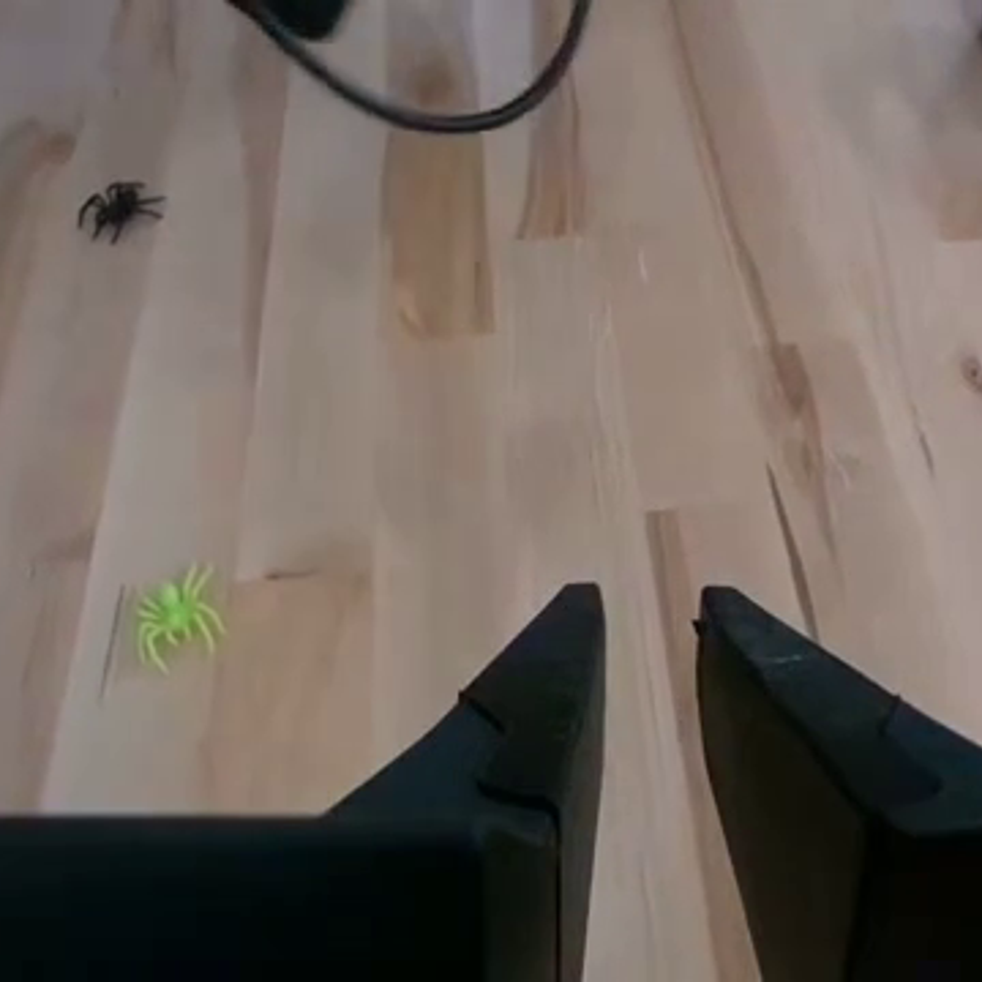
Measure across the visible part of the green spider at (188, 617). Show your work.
Actual size ≈ 2.3 cm
Endpoints: (139, 628), (216, 611)
Apparent size = √((216 − 139)² + (628 − 611)²) = 79 px
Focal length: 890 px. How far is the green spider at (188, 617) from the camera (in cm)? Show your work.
Distance = focal length × actual size ÷ apparent size = 890 × 2.3 ÷ 79 = 25.9 cm
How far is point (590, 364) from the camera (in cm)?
32.1
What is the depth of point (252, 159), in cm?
37.8
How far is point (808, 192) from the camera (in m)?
0.369
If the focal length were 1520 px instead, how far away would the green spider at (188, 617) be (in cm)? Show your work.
Distance = focal length × actual size ÷ apparent size = 1520 × 2.3 ÷ 79 = 44.3 cm
